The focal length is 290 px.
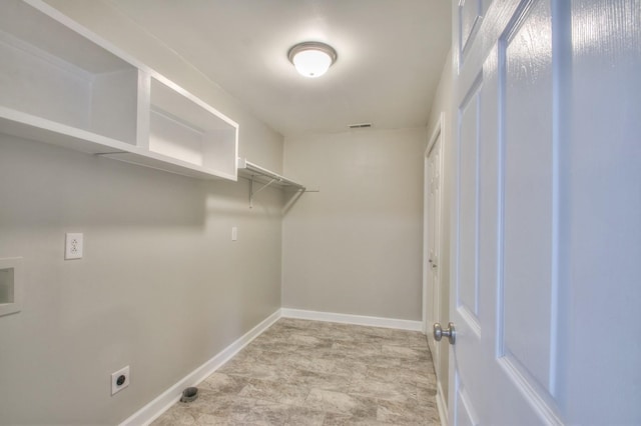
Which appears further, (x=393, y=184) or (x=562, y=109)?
(x=393, y=184)

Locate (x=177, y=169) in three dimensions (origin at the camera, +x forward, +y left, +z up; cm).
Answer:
(184, 90, 28)

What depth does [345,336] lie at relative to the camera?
3256mm

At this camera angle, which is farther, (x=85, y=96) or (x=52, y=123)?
(x=85, y=96)

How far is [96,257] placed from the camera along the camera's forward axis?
4.92 ft

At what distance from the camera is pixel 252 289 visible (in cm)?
314

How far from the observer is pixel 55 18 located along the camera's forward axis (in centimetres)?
103

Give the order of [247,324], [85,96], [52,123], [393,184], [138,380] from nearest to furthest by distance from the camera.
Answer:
[52,123], [85,96], [138,380], [247,324], [393,184]

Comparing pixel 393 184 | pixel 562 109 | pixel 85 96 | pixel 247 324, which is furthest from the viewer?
pixel 393 184

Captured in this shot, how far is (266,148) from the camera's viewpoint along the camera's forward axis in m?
3.44

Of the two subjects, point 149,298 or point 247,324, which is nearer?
point 149,298

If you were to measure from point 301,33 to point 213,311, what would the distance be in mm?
2200

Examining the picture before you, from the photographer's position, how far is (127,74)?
4.48ft

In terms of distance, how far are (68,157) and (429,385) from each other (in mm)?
2762

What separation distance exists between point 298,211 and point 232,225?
1238 millimetres

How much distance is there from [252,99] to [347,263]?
2200 millimetres

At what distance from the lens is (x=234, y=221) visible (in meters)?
2.79

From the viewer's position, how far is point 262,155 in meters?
3.34

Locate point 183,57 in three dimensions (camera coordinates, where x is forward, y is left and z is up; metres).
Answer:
(2.06, 0.97, 1.10)

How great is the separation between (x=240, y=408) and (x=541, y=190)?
225cm

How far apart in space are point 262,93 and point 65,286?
79.1 inches

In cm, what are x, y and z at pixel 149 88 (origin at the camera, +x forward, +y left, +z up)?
(140, 82, 60)

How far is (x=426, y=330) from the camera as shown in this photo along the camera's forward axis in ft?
10.6
